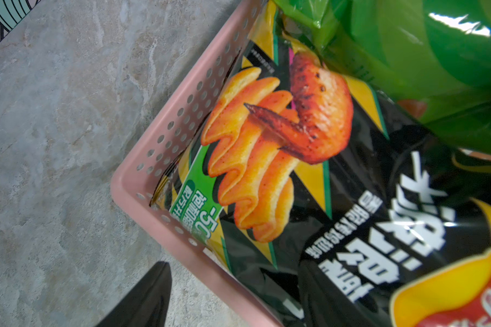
Which way to the shallow pink perforated plastic basket located at (167, 136) from the tool tip, left or right?

left

Robot, how far forward along the approach axis is the shallow pink perforated plastic basket located at (167, 136) from your fingertips?

10.4 cm

Up or down from the gripper's aim in the wrist cam: how far to the shallow pink perforated plastic basket located at (167, 136)?

3.3 cm up

